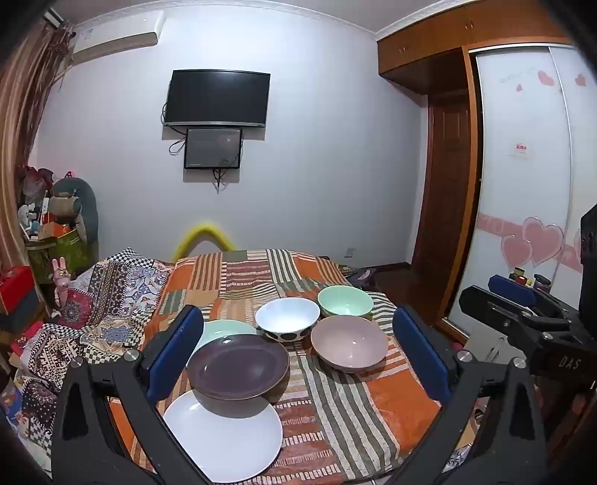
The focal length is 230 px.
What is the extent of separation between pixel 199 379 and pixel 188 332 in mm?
328

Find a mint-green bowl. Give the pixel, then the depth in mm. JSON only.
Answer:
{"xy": [345, 301], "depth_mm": 609}

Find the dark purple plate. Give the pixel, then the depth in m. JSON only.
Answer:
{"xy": [238, 366], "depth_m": 0.379}

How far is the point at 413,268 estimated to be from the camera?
2378 millimetres

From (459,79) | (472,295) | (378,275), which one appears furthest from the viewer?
(378,275)

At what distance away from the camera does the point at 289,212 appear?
182.0 centimetres

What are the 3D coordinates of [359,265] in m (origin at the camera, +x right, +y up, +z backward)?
(0.613, -0.246, -2.254)

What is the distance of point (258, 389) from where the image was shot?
0.313 meters

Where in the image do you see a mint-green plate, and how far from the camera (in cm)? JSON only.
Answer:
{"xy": [224, 328], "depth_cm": 48.9}

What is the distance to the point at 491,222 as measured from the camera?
1.008 meters

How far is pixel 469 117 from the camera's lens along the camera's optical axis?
4.808 ft

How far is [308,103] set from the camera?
1.604m

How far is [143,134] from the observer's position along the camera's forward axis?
1230 millimetres

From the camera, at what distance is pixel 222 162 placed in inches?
57.00

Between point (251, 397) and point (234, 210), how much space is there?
4.934 feet

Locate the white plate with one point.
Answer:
(223, 437)

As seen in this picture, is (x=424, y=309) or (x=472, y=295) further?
(x=424, y=309)

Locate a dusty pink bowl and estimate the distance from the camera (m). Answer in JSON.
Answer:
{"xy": [349, 347], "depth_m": 0.457}

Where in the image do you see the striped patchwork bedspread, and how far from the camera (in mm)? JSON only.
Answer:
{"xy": [336, 410], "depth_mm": 308}

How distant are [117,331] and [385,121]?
2.476m

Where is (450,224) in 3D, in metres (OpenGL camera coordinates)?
(1.462, 0.165, -1.872)

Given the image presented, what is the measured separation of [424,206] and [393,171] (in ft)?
1.741

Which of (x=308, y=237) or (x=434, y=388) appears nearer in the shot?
(x=434, y=388)
